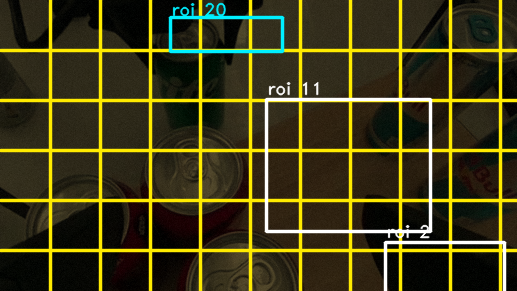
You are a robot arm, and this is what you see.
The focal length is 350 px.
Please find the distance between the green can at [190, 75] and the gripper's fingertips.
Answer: I estimate 20.3 cm.
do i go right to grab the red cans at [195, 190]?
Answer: No
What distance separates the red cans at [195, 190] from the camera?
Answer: About 18.7 cm from the camera.
